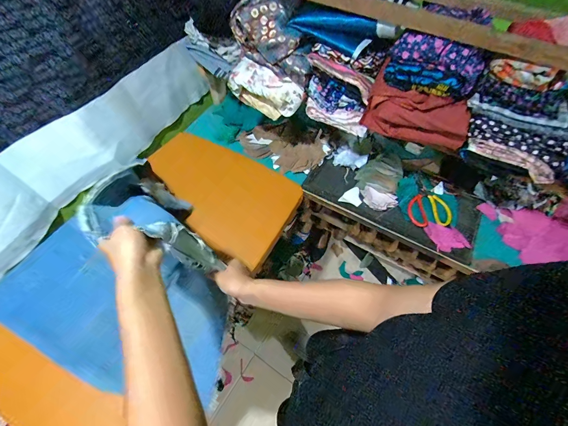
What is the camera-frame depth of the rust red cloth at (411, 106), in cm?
62.9
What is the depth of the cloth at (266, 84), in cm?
74.8
